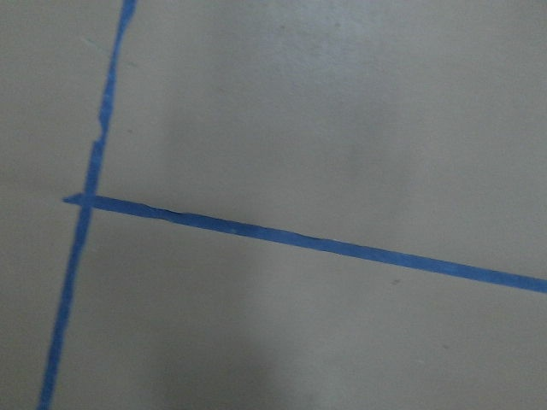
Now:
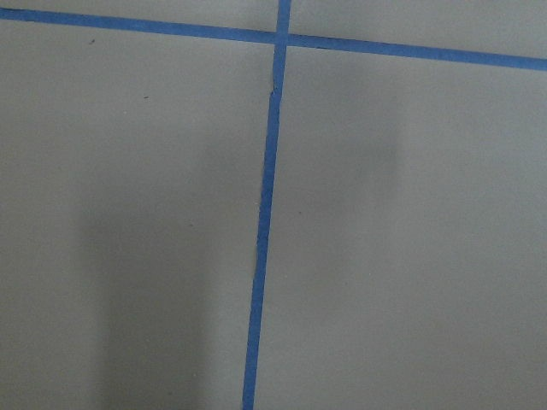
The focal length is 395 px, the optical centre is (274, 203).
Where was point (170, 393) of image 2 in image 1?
out of view
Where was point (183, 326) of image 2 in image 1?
out of view
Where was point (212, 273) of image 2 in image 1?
out of view
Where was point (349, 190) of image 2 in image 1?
out of view
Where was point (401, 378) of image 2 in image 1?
out of view
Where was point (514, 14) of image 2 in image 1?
out of view
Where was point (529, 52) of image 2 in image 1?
out of view
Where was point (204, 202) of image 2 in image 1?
out of view
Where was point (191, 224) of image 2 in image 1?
out of view
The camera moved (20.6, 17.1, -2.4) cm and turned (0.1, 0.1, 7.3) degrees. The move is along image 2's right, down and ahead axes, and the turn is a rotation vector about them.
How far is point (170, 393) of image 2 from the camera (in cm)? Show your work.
Same point in image 1: out of view, so can't triangulate
Depth ≈ 35.8 cm
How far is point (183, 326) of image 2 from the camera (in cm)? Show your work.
Same point in image 1: out of view, so can't triangulate
Depth ≈ 35.5 cm
